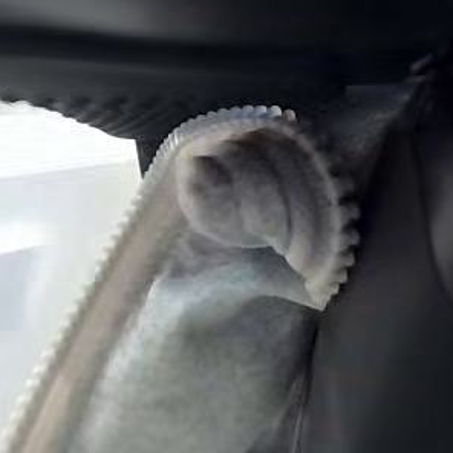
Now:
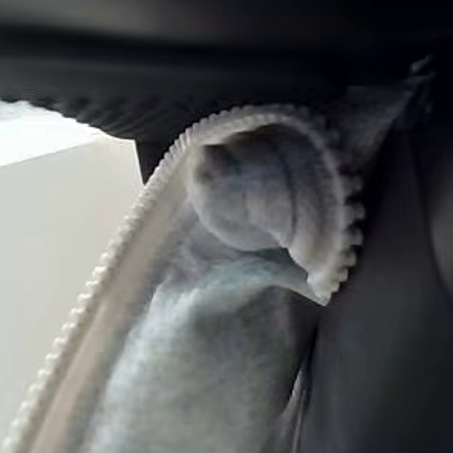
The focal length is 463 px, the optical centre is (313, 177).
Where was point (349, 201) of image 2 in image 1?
moved
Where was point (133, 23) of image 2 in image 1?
on the gripper
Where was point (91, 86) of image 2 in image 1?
on the gripper
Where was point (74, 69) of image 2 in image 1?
on the gripper
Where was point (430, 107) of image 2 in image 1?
on the gripper
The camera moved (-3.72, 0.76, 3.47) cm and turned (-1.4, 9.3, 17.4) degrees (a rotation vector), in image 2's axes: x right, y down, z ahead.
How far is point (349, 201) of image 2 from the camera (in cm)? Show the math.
Match in image 1: it moved, so can't triangulate
Estimated depth ≈ 7.3 cm
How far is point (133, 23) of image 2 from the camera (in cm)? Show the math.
Match in image 1: it moves with the camera, so can't triangulate
Estimated depth ≈ 6.1 cm
